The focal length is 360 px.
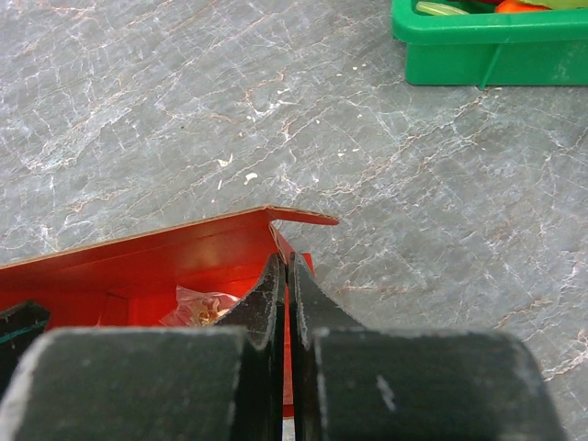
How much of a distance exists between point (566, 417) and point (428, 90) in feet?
0.690

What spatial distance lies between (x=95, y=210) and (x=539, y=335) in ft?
0.973

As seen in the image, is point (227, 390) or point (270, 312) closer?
point (227, 390)

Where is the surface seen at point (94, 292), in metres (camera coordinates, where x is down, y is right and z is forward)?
(0.039, -0.107, 0.193)

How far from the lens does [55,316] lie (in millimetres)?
170

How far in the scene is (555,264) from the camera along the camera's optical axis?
0.659 feet

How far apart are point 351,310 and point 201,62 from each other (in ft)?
0.777

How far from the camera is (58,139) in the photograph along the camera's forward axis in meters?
0.298

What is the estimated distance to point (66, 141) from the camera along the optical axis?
0.970ft

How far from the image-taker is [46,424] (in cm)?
2.9

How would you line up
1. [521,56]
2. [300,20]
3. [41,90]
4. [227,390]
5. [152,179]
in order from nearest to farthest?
[227,390] → [521,56] → [152,179] → [300,20] → [41,90]

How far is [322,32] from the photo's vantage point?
0.965 ft

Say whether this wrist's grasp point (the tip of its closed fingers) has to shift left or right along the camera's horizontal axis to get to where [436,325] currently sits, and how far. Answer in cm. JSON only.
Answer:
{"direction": "right", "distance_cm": 8.3}

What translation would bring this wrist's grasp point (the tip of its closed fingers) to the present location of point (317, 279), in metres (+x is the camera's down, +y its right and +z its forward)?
(0.018, 0.017, 0.070)

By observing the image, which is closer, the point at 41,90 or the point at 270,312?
the point at 270,312

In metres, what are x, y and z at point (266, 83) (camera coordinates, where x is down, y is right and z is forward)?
(-0.109, -0.020, 0.284)

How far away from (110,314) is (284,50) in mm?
235

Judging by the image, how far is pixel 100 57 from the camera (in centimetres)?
32.8

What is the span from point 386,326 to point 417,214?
7.2 centimetres

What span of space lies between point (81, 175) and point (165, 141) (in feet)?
0.237

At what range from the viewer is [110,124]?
29.5 cm

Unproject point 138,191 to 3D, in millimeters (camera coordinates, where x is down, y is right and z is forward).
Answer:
(-22, -114, 265)

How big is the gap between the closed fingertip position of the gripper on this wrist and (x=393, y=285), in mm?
89

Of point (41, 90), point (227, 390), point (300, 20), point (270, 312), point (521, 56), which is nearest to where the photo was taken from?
point (227, 390)

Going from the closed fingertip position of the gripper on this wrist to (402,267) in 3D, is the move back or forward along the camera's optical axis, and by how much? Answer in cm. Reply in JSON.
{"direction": "forward", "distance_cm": 6.5}

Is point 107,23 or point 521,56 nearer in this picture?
point 521,56

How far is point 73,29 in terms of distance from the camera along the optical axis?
1.146 ft
